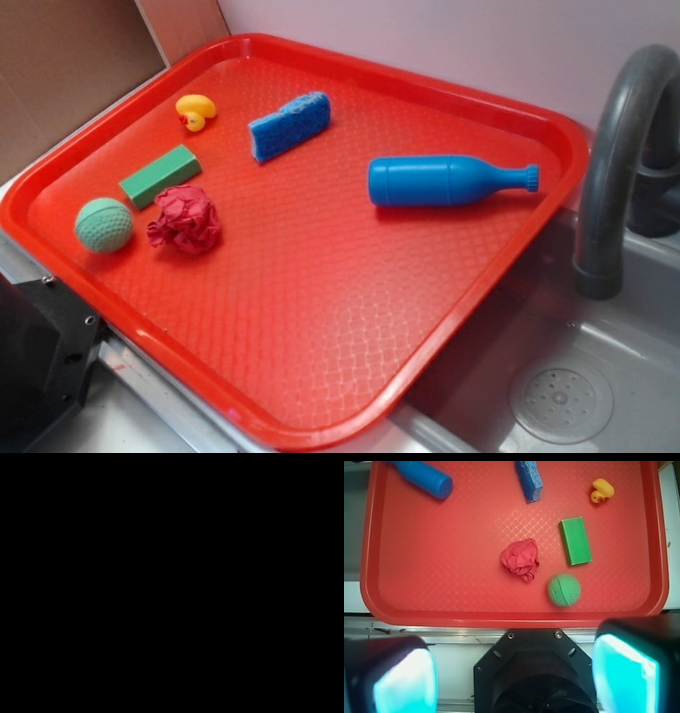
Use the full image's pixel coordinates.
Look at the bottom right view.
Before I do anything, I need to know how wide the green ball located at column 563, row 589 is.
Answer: 1.5 in.
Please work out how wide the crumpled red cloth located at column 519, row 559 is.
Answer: 1.8 in.
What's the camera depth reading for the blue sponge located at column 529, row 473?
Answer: 10.5 in.
